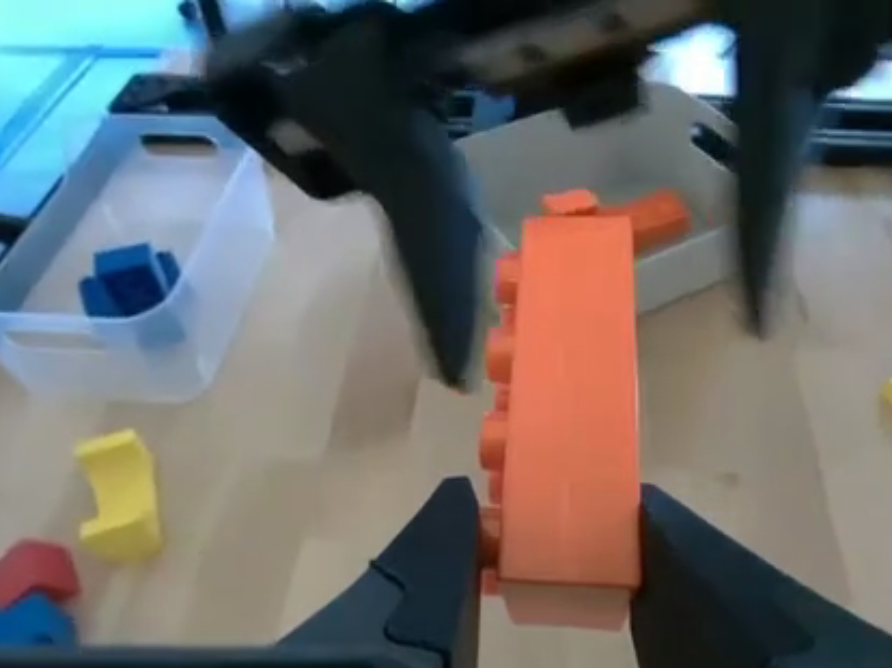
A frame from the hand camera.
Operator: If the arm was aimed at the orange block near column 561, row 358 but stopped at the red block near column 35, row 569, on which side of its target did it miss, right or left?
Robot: left
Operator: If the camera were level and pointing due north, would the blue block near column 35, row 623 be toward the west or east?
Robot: west
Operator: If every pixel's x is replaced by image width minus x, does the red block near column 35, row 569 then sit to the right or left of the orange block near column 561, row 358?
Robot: right
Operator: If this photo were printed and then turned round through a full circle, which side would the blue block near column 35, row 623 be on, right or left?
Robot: left
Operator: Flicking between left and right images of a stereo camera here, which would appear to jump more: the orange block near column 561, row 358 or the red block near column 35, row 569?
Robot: the orange block
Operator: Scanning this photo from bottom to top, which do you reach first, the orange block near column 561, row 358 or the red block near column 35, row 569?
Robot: the red block
